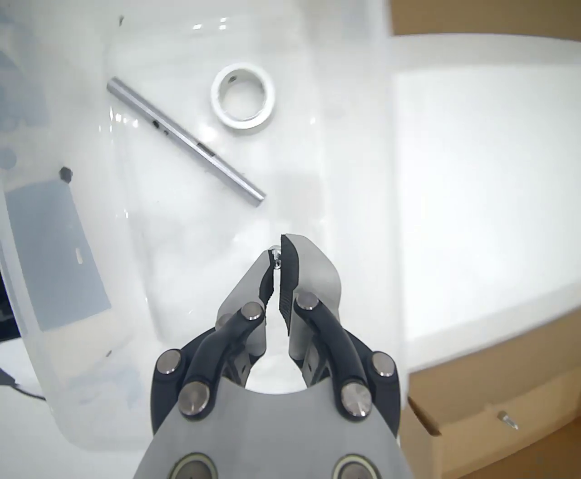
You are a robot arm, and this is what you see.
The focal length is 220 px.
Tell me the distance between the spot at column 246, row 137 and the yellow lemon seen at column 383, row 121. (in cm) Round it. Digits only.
no yellow lemon visible

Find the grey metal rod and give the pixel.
column 184, row 140

